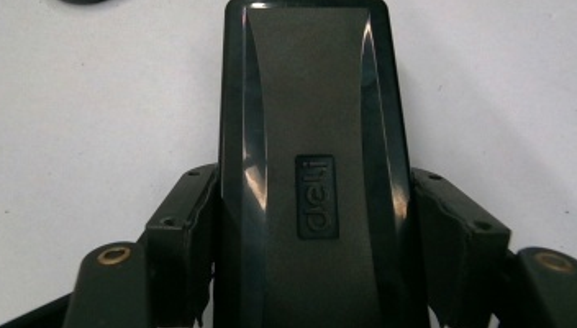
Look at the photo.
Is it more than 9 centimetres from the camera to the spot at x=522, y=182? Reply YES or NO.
YES.
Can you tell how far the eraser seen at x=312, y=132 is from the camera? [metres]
0.083 metres.
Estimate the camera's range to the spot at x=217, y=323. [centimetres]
7.3 centimetres.
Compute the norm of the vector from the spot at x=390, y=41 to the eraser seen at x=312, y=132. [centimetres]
3.3 centimetres.
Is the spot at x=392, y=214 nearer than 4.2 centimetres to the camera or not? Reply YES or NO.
NO.
